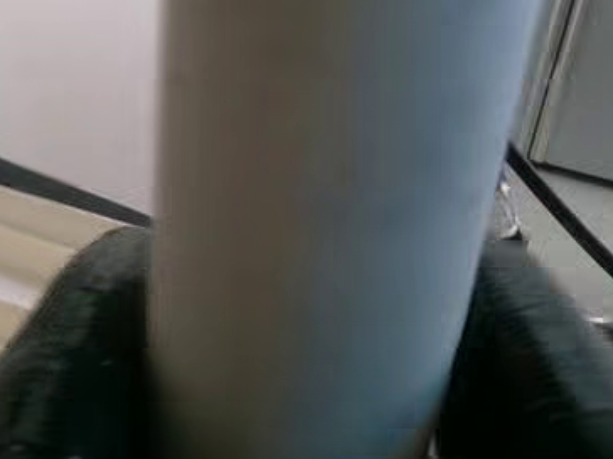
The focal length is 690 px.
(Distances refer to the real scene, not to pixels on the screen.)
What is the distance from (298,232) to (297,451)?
0.021 m

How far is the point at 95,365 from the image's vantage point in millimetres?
64

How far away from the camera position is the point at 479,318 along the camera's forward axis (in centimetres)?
7.3

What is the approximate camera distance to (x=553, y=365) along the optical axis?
0.214ft

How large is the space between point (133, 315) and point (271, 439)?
0.019m

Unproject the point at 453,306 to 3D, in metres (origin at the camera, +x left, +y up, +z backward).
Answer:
(-0.013, -0.007, -0.064)

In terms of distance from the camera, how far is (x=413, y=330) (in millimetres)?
61

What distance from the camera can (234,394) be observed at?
62 millimetres

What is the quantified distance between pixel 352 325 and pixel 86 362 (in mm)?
25

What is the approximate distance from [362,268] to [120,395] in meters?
0.026

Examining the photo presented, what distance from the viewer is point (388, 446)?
0.067 metres

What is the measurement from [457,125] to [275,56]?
1.5 centimetres

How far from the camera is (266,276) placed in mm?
56

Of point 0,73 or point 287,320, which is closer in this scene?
point 287,320

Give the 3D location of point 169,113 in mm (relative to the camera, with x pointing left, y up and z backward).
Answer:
(12, 10, -58)

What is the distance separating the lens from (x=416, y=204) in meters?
0.056

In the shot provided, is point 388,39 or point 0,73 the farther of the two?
point 0,73

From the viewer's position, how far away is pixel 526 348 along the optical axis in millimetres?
67

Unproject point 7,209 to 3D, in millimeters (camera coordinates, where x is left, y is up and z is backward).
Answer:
(213, 14, -471)

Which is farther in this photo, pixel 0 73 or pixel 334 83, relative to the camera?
pixel 0 73
